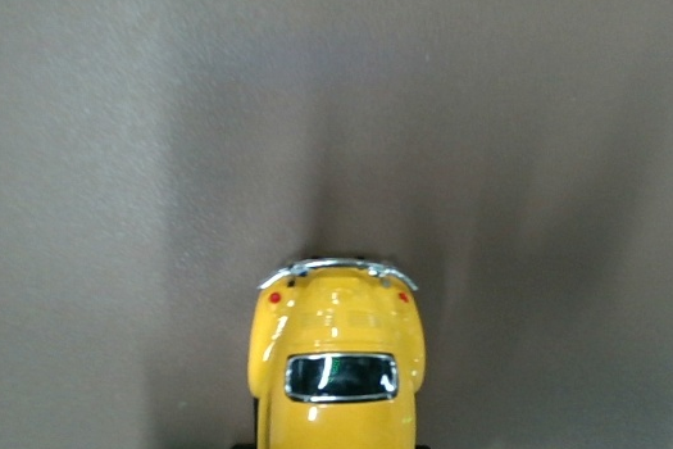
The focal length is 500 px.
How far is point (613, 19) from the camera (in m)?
0.131
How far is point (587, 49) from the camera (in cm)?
13.3
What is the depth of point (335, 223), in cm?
13.8
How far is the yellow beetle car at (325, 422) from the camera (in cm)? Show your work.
Real size ≈ 4.0 cm
Opposite edges: (257, 422), (414, 422)
Size in the image = 414 - 257 = 157 px
Depth = focal length · real size / size in the image = 500 · 4.0 / 157 = 12.7 cm
